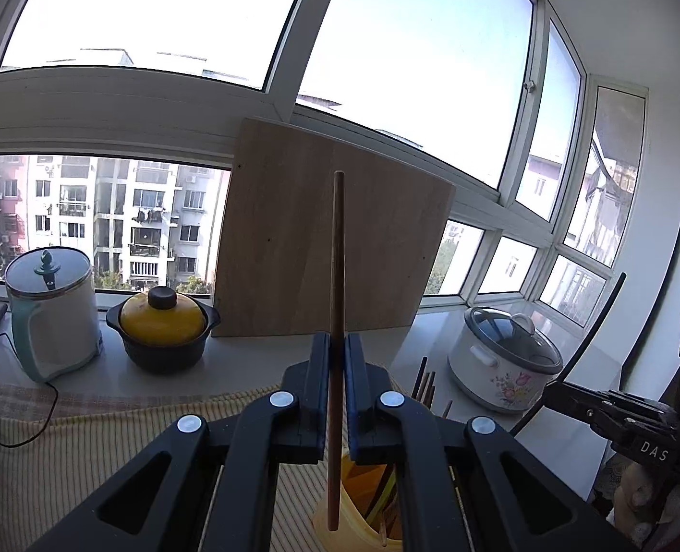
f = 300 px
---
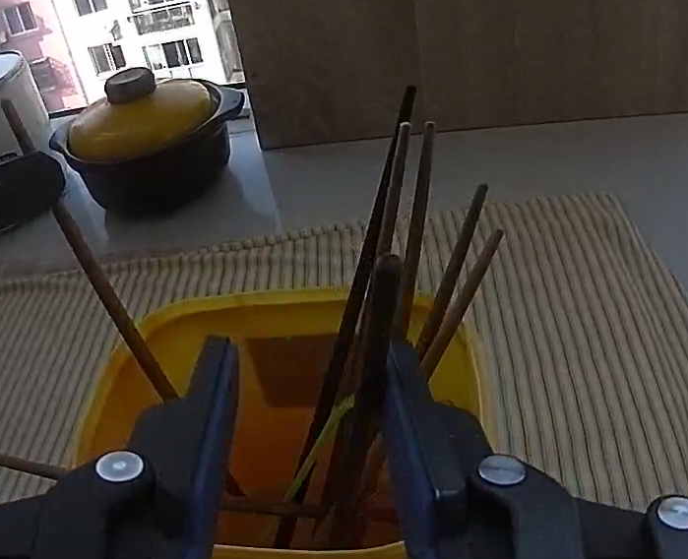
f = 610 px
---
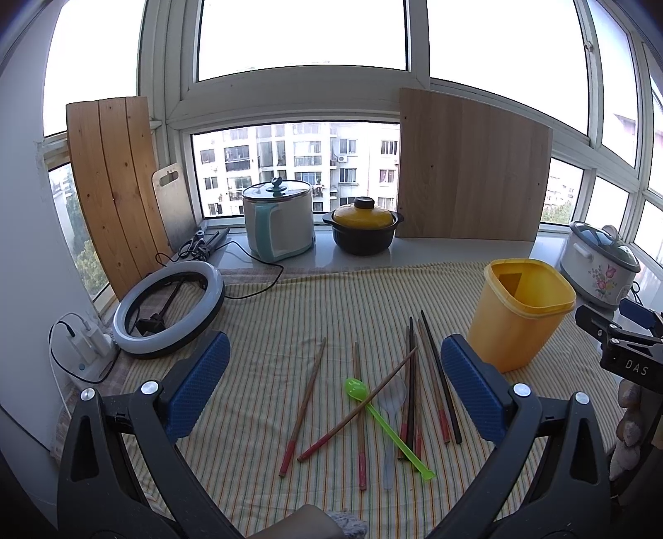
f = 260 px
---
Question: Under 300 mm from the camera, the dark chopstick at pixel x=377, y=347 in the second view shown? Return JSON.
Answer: {"value": true}

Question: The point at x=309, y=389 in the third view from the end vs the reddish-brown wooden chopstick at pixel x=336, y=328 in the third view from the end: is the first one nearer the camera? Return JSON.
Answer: {"value": true}

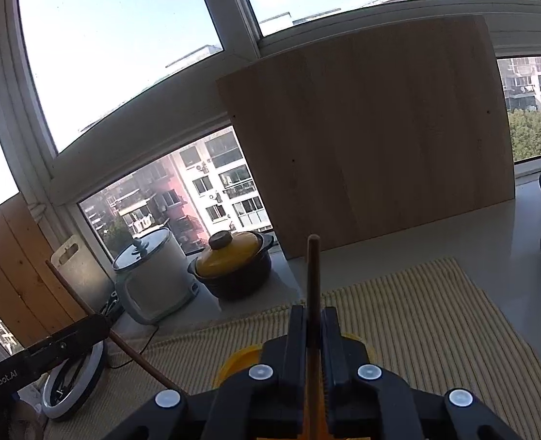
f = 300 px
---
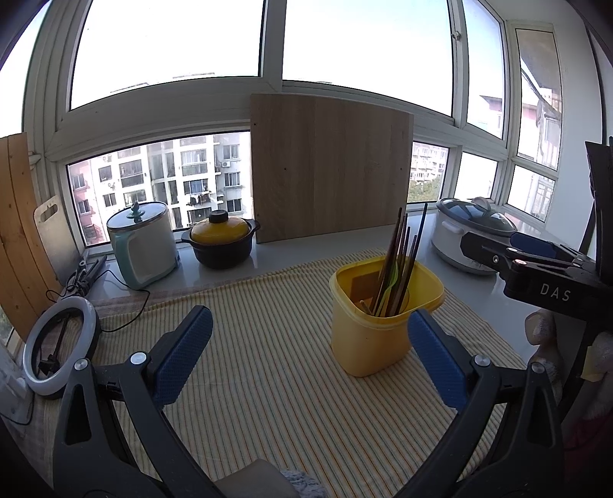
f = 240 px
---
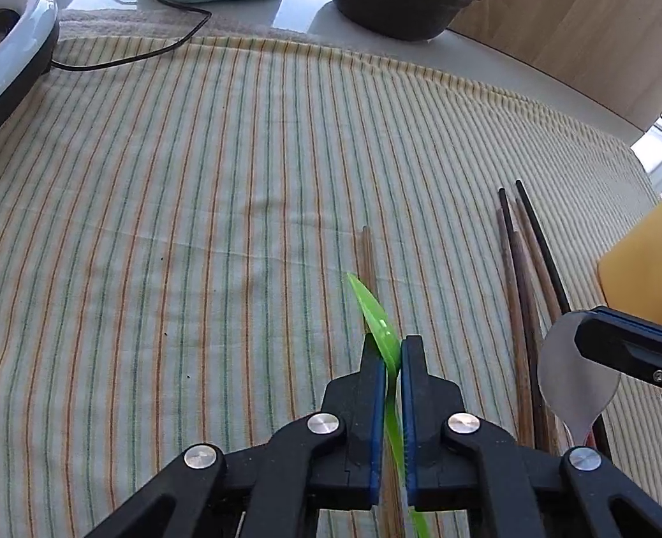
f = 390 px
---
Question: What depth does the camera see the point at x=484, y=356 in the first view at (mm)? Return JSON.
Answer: {"value_mm": 511}

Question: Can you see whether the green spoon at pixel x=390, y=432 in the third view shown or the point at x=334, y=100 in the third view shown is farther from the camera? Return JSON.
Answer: {"value": "point at x=334, y=100 in the third view shown"}

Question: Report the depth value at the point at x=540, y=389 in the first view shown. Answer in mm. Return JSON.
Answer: {"value_mm": 482}

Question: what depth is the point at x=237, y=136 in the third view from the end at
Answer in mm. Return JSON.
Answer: {"value_mm": 567}

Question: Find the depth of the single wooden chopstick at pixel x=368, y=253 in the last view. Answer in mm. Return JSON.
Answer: {"value_mm": 204}

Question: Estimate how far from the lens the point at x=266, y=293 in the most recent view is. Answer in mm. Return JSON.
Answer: {"value_mm": 175}

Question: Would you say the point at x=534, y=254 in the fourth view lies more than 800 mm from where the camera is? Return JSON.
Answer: {"value": false}

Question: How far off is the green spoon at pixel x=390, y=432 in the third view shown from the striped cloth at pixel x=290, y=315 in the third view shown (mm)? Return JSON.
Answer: {"value_mm": 252}

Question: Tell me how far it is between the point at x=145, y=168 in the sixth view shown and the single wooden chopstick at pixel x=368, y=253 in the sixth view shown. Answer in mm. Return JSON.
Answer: {"value_mm": 127}

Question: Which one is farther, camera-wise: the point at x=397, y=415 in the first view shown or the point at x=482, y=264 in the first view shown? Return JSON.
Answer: {"value": "point at x=482, y=264 in the first view shown"}

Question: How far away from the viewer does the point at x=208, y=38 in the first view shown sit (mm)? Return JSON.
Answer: {"value_mm": 349}

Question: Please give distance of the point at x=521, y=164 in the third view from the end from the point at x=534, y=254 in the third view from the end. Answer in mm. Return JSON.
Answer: {"value_mm": 357}

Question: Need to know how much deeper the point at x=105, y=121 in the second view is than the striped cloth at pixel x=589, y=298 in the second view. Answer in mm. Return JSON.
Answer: {"value_mm": 113}

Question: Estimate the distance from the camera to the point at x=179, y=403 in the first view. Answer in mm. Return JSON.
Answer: {"value_mm": 356}

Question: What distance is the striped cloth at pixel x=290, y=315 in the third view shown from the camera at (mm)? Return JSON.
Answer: {"value_mm": 422}

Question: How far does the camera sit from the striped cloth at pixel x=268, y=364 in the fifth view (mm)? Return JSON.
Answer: {"value_mm": 317}

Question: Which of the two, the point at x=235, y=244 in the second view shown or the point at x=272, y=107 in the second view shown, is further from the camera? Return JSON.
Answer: {"value": "point at x=272, y=107 in the second view shown"}

